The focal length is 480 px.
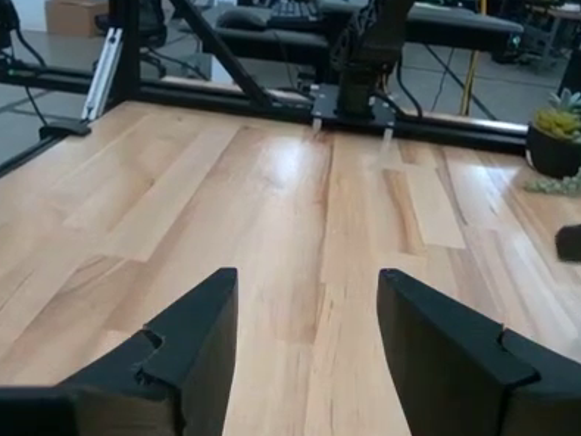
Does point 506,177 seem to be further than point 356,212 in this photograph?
Yes

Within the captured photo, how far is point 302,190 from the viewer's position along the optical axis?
532 mm

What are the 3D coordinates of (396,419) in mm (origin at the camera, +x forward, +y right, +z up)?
(279, 61, -116)

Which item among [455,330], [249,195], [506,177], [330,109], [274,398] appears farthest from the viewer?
[330,109]

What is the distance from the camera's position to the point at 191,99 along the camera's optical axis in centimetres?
74.6

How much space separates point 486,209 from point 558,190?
5.73 inches

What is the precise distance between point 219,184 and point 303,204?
0.311 ft

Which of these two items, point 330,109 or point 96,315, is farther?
point 330,109

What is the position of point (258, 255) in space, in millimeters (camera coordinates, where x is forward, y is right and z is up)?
(408, -28, -32)

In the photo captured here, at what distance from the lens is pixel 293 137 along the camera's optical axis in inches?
26.96

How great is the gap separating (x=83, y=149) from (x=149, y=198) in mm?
153

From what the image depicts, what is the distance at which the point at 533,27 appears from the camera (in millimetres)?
4404

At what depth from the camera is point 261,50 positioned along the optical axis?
44.36 inches

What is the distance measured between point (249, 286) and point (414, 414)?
285mm

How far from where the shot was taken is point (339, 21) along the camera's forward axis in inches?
45.31

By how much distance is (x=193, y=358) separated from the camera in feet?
0.213

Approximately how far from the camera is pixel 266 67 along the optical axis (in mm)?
1144

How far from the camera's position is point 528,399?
0.057 m

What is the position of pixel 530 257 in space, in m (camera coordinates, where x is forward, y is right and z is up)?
(0.464, 0.228, -0.037)

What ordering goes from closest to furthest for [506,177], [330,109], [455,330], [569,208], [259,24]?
[455,330]
[569,208]
[506,177]
[330,109]
[259,24]

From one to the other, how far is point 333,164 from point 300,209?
0.142 metres

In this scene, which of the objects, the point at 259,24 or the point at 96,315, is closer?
the point at 96,315
